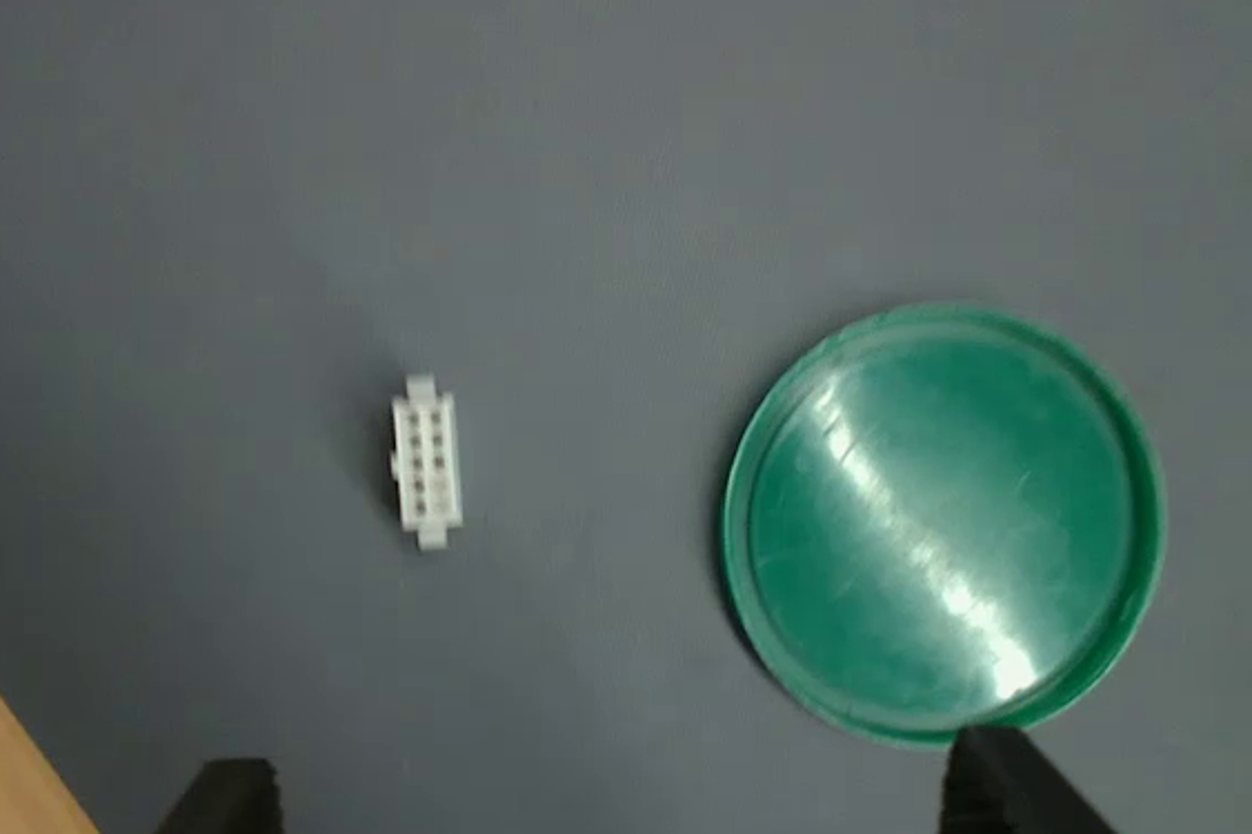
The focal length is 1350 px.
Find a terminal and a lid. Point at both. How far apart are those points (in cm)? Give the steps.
Terminal: pixel (430, 457), depth ≈ 24.4 cm
Lid: pixel (941, 523), depth ≈ 26.8 cm
Offset across the image ≈ 10.0 cm
Depth offset = 26.8 - 24.4 = 2.4 cm
Total distance = sqrt(offset across the image^2 + depth offset^2) = sqrt(10.0^2 + 2.4^2) = 10.3 cm
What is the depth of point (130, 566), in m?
0.262
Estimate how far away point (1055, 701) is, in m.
0.269
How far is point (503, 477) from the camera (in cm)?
26.5
